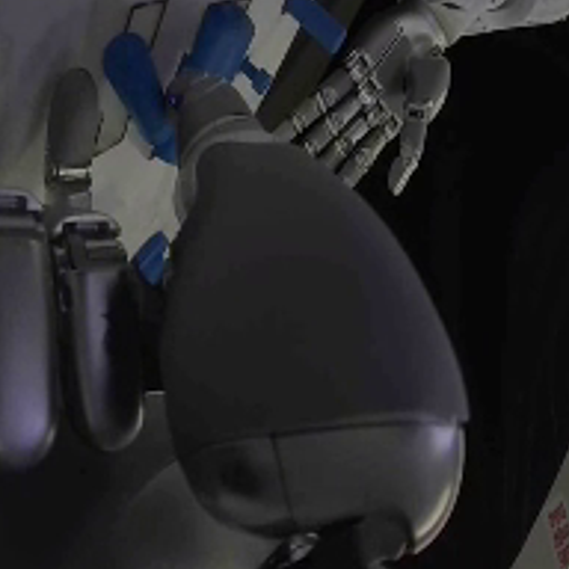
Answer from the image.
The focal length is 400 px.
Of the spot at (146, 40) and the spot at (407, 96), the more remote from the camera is the spot at (407, 96).
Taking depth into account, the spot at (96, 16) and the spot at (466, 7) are 386 mm apart.
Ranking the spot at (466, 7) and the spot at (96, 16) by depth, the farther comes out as the spot at (466, 7).
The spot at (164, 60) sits 130 mm from the camera.
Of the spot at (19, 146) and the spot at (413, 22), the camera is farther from the spot at (413, 22).
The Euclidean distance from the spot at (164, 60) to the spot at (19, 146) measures 59 mm.
